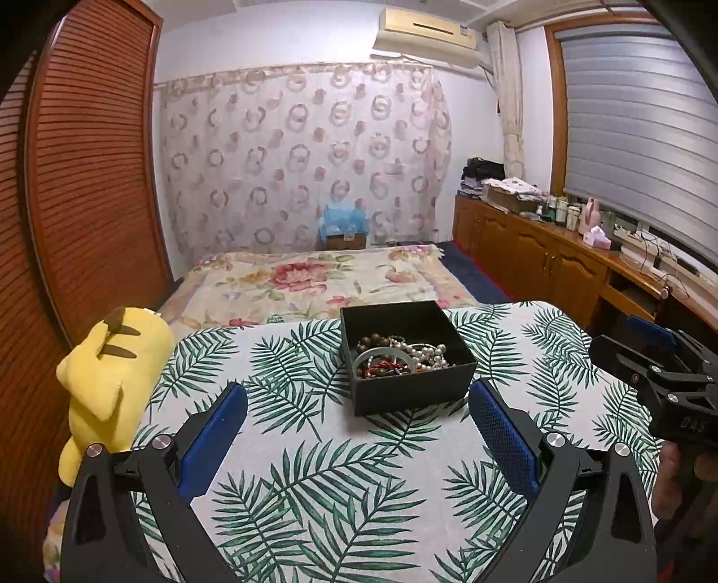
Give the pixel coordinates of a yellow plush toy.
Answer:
(112, 363)

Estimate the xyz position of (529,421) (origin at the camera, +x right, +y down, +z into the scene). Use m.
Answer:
(0.058, 0.039, 0.075)

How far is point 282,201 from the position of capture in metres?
1.951

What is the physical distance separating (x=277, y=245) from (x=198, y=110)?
1316 millimetres

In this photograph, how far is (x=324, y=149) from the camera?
1.828 metres

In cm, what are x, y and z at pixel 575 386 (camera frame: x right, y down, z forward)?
(29.7, 11.1, 27.9)

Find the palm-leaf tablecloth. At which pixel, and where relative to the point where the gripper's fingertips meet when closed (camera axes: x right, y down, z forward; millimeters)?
[314, 476], offset (-39, 117, 80)

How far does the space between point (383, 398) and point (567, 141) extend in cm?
219.9

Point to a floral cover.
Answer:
(314, 278)

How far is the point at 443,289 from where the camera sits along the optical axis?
3.705 ft

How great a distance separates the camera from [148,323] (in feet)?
1.734

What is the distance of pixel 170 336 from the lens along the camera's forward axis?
0.591 metres

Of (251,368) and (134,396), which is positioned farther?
(134,396)

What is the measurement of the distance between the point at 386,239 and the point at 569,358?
2013 millimetres

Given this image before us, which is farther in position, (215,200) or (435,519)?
(215,200)

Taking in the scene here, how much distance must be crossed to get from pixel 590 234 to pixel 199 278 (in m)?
1.981

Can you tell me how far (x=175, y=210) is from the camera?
1.753 metres

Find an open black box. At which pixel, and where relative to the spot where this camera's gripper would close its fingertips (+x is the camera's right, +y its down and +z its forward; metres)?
(406, 390), offset (0.047, 0.048, 0.128)

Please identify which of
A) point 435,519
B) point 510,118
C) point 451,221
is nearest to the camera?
point 435,519

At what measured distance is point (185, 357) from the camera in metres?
0.338

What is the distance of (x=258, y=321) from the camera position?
90.6cm
